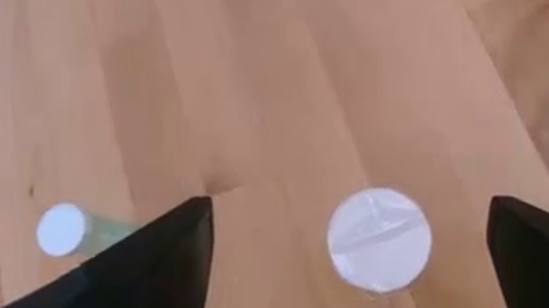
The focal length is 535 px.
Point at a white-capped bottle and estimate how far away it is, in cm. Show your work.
Pixel: (379, 238)
Endpoints: (328, 240), (431, 240)
Apparent span = 431 − 328 = 103 px
Actual span ≈ 4.5 cm
Distance = focal length × actual span / apparent span = 535 × 4.5 / 103 = 23.4 cm
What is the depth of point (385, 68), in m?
0.332
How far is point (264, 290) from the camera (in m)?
0.303
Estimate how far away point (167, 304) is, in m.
0.081
